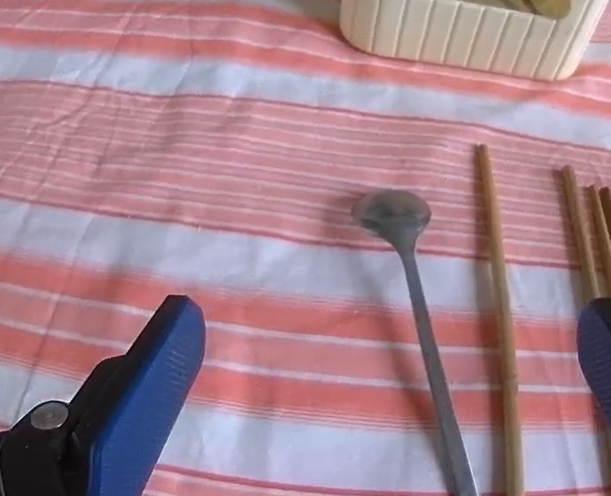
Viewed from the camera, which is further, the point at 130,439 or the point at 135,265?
the point at 135,265

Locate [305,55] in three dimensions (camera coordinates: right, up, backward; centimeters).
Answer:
(-0.1, 11.4, -31.1)

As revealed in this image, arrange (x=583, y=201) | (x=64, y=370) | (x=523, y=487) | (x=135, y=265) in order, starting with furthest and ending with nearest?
1. (x=583, y=201)
2. (x=135, y=265)
3. (x=64, y=370)
4. (x=523, y=487)

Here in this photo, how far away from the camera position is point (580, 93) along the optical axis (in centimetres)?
30.7

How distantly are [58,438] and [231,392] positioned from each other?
0.139 metres

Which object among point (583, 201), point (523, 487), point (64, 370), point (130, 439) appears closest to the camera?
point (130, 439)

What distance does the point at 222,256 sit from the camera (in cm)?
24.4

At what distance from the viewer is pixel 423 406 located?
213 mm

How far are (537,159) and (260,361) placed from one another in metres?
0.182

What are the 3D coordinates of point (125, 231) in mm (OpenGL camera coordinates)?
(-85, 6, -248)

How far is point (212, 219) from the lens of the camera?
0.254 metres

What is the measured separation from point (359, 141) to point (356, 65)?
6.0cm

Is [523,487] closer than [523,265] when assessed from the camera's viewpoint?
Yes

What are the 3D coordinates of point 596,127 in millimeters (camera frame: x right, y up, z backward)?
(177, 70, -294)

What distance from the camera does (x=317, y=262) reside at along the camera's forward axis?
24.5cm

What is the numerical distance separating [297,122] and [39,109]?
0.496 feet

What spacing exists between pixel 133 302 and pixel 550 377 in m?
0.183

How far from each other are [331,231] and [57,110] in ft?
0.559

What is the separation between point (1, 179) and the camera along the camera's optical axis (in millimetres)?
257

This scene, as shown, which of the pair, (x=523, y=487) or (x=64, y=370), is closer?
(x=523, y=487)

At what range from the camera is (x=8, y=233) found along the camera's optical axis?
242 millimetres

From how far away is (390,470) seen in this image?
0.655ft

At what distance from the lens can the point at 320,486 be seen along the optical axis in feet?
0.644
